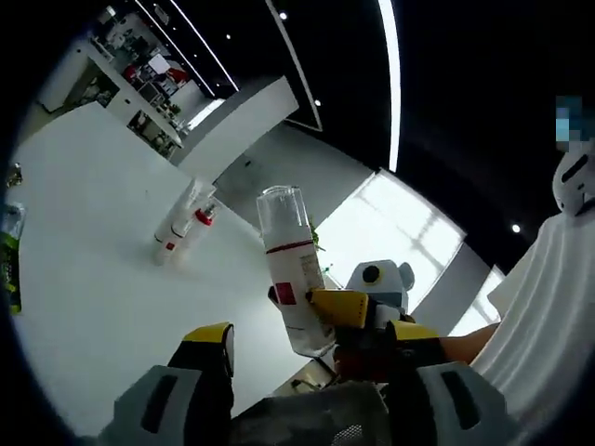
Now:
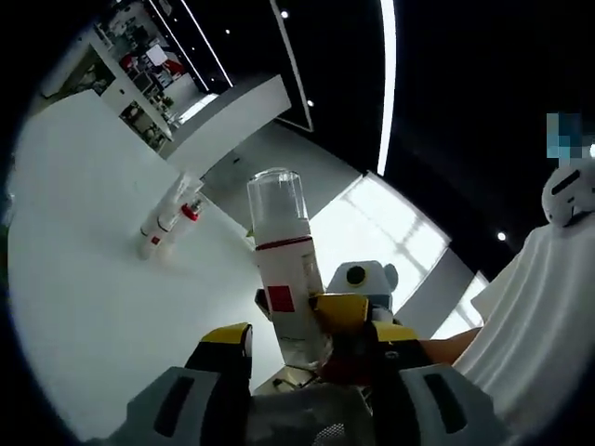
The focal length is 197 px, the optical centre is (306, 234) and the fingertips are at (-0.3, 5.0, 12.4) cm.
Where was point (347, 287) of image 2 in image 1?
[363, 286]
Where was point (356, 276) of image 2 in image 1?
[371, 275]
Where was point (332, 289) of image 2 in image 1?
[348, 287]
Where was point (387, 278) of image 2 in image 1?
[401, 276]
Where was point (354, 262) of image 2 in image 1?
[370, 262]
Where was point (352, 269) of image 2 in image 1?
[368, 269]
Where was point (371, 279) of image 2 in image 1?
[385, 277]
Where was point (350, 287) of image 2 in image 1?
[366, 286]
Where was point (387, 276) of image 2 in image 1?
[401, 274]
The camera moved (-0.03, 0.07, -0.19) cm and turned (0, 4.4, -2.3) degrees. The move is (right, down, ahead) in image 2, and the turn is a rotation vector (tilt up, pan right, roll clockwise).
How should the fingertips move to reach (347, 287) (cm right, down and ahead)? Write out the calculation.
Same point in image 1: (363, 286)
Lens distortion: small
Corrected for the turn = (363, 286) rotated by (0, -4.4, 2.3) degrees = (345, 287)
Parallax in x = 345 - 347 = -2 px, too small to triangulate
Depth ~ 20.8 cm
Right of the camera ~ 4.4 cm
Down from the camera ~ 5.8 cm
Offset = (right, down, depth) - fingertips = (4.4, 5.8, 20.8) - (-0.3, 5.0, 12.4) = (4.7, 0.8, 8.4) cm
Between the fingers? no
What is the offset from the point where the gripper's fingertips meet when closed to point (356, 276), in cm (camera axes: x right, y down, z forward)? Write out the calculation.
Same point in image 1: (371, 275)
Lens distortion: small
Corrected for the turn = (371, 275) rotated by (0, -4.4, 2.3) degrees = (353, 276)
Parallax in x = 353 - 356 = -3 px, too small to triangulate
Depth ~ 21.1 cm
Right of the camera ~ 5.5 cm
Down from the camera ~ 4.7 cm
Offset = (right, down, depth) - fingertips = (5.5, 4.7, 21.1) - (-0.3, 5.0, 12.4) = (5.8, -0.3, 8.7) cm
Between the fingers? no
